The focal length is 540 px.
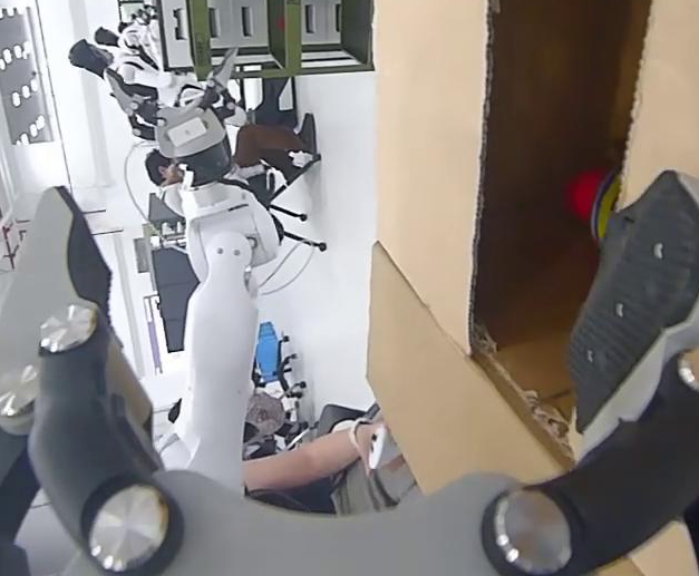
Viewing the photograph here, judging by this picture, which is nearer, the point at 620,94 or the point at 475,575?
the point at 475,575

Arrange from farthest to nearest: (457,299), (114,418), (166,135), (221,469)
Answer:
(221,469), (166,135), (457,299), (114,418)

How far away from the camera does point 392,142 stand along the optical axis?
0.917 ft

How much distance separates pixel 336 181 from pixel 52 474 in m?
2.842

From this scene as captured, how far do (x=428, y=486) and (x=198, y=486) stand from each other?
0.923 ft

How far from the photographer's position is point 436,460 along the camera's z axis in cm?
31.3

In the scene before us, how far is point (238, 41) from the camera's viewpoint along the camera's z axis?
6.180 ft

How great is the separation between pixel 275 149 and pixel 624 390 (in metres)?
3.149

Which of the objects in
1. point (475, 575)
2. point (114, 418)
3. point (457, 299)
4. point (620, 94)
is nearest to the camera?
point (475, 575)

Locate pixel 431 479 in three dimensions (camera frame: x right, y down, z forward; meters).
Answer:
(0.044, 0.105, 0.321)

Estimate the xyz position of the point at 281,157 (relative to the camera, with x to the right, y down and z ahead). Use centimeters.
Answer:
(-43.2, -76.9, 313.5)

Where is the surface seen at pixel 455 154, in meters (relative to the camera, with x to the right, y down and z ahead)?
(0.043, -0.054, 0.215)

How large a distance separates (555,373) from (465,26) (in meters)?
0.148

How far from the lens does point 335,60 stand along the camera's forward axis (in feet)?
6.312

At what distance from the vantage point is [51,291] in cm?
9.5

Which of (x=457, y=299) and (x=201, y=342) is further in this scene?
(x=201, y=342)

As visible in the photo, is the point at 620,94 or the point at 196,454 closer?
the point at 620,94

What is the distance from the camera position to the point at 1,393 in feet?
0.279

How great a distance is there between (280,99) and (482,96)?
10.716 ft

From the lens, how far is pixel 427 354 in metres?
0.300

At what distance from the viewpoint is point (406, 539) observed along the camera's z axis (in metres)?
0.063

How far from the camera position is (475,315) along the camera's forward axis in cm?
27.1

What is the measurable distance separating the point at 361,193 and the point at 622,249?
8.202 ft
